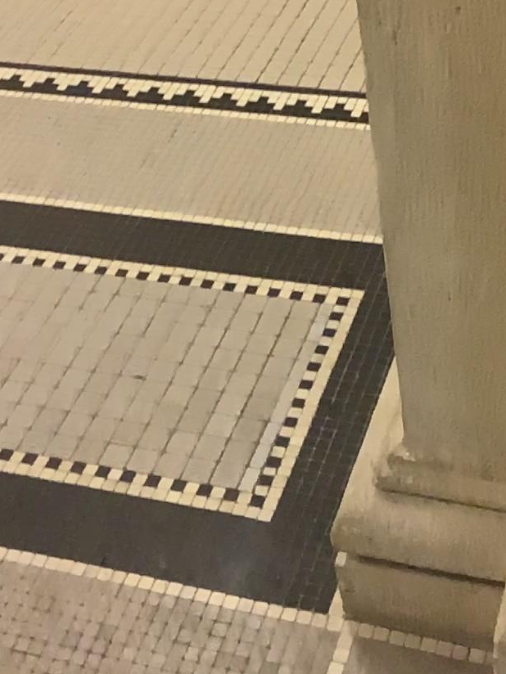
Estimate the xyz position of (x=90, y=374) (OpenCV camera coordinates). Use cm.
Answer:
(-25, 6, 210)

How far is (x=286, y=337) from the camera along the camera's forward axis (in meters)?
2.08

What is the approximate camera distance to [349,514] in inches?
62.2

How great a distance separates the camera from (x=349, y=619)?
5.49 feet

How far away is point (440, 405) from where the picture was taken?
1462 millimetres

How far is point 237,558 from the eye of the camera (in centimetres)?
180

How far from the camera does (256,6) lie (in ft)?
9.35

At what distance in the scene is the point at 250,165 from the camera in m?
2.42

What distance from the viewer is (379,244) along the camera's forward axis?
144cm

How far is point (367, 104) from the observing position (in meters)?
1.25
